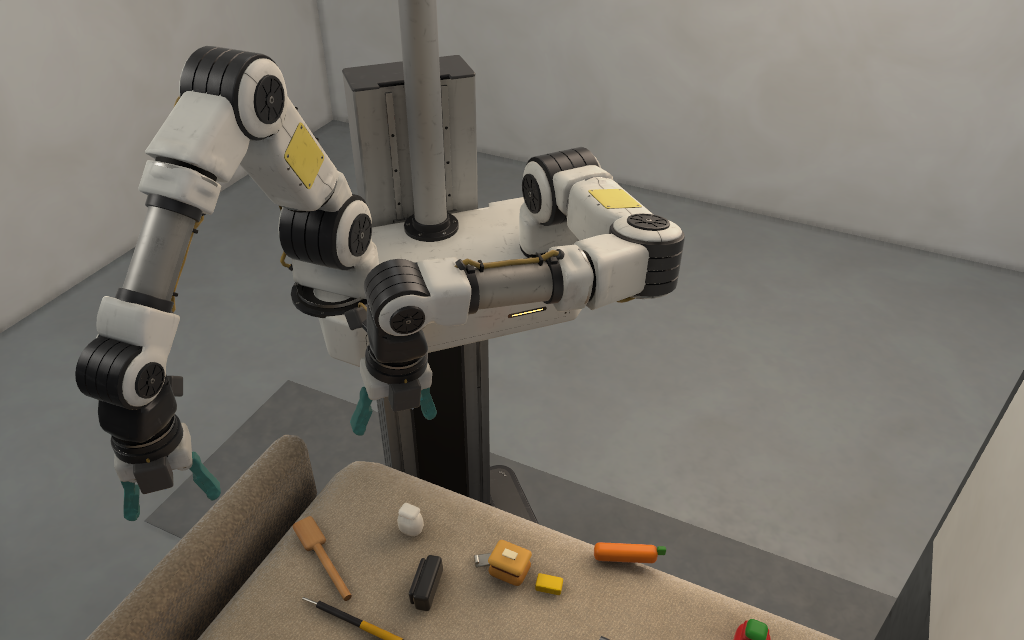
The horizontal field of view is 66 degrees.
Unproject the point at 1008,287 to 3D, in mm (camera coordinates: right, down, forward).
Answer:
(1903, -125, 3009)

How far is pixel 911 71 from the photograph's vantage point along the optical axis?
9.381 ft

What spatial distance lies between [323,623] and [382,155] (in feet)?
2.258

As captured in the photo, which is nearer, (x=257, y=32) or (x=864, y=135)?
(x=864, y=135)

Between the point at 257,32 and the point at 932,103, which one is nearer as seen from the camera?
the point at 932,103

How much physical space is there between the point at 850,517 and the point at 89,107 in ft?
9.324

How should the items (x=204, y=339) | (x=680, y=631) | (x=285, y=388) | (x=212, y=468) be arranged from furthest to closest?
(x=204, y=339)
(x=285, y=388)
(x=212, y=468)
(x=680, y=631)

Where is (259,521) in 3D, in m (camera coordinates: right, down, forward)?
(-0.380, 0.303, 1.182)

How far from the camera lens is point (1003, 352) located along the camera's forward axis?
8.873 ft

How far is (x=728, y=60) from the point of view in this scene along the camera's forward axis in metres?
3.113

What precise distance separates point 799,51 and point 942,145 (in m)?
0.642

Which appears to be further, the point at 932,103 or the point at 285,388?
the point at 932,103

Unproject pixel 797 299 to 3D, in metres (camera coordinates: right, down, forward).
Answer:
(1.067, -0.077, 2.934)

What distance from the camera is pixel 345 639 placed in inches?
40.28

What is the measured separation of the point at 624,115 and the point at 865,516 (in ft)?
6.500

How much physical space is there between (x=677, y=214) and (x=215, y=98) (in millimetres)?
2817

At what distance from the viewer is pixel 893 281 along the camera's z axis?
3032mm

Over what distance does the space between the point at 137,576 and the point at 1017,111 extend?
3176 millimetres

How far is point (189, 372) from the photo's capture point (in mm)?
2581

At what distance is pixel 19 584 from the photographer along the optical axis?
6.425 ft

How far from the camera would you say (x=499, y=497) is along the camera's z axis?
6.162 feet

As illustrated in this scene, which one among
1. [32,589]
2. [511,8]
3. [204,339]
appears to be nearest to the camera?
[32,589]

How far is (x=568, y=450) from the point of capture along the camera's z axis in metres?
2.329
